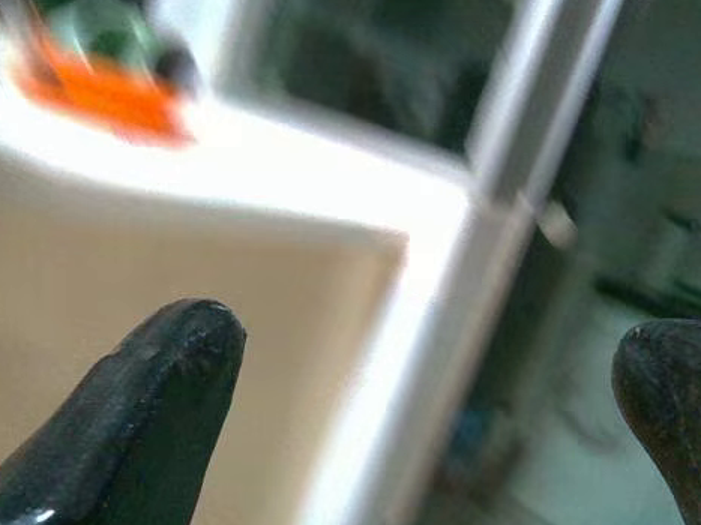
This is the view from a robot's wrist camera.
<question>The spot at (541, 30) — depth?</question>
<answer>approximately 99.7 cm</answer>
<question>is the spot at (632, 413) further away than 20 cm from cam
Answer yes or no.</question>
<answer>no</answer>
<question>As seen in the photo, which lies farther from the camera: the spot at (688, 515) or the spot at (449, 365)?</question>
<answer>the spot at (449, 365)</answer>
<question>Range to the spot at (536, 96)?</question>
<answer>approximately 102.6 cm</answer>
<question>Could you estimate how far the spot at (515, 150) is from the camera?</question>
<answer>approximately 103.1 cm</answer>
